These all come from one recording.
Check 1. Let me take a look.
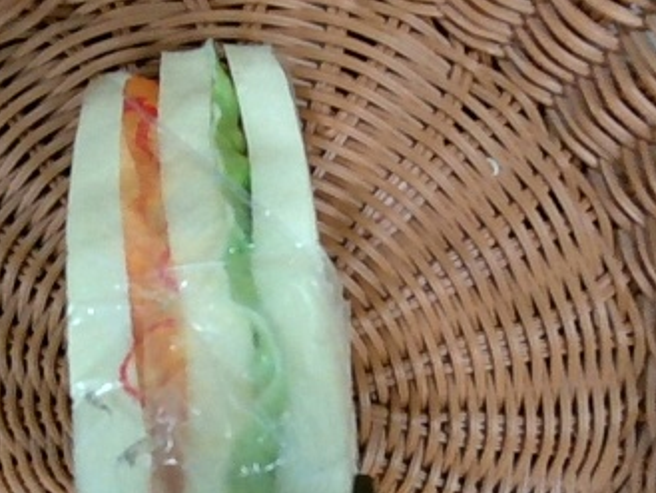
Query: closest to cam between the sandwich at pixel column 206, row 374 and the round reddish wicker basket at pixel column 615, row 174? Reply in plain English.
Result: I'd say the sandwich.
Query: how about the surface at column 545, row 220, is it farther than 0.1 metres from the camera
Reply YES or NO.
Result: YES
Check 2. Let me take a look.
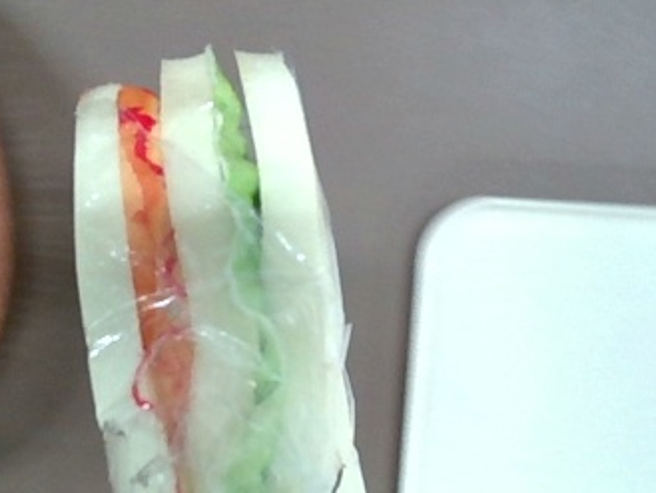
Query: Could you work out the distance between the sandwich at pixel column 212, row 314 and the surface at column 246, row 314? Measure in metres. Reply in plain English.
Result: I get 0.006 metres.
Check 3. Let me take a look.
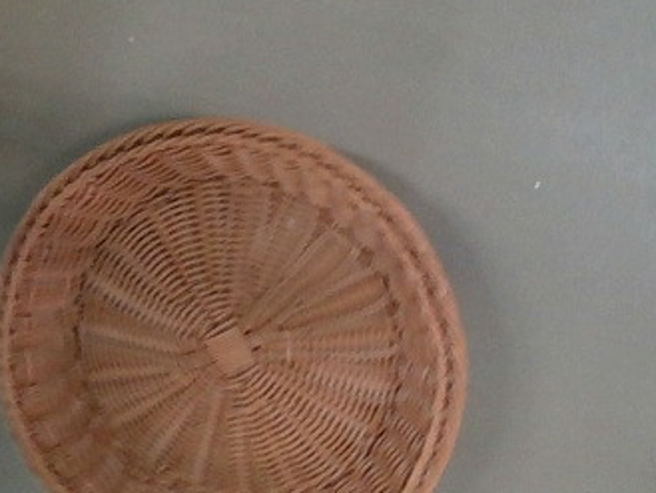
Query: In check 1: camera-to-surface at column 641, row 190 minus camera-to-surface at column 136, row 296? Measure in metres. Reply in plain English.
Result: I'd say 0.048 metres.
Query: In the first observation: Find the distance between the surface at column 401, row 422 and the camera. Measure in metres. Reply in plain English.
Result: Looks like 0.206 metres.
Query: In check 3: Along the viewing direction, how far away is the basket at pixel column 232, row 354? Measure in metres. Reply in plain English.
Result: Depth: 0.495 metres.
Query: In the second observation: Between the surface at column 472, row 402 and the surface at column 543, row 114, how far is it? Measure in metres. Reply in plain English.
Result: It's about 0.152 metres.
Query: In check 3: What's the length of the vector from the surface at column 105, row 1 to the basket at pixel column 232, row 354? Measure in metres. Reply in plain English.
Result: About 0.238 metres.
